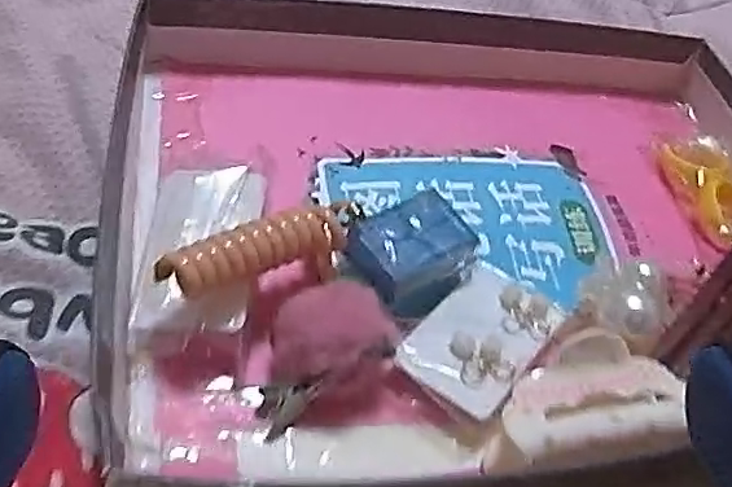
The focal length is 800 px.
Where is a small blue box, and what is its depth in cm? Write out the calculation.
Pixel: (412, 250)
Endpoints: (375, 211), (448, 296)
Span in the image = √((448 - 375)² + (296 - 211)²) = 112 px
Physical span ≈ 4.2 cm
Depth = focal length × physical span / span in the image = 800 × 4.2 / 112 = 30.0 cm
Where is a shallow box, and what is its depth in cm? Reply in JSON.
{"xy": [412, 43], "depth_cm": 38.9}
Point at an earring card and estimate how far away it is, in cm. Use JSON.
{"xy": [477, 354], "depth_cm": 26.5}
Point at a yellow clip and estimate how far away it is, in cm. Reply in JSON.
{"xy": [704, 189], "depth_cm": 35.3}
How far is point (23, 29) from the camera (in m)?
0.349
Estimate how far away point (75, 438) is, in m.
0.229
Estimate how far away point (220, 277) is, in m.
0.242
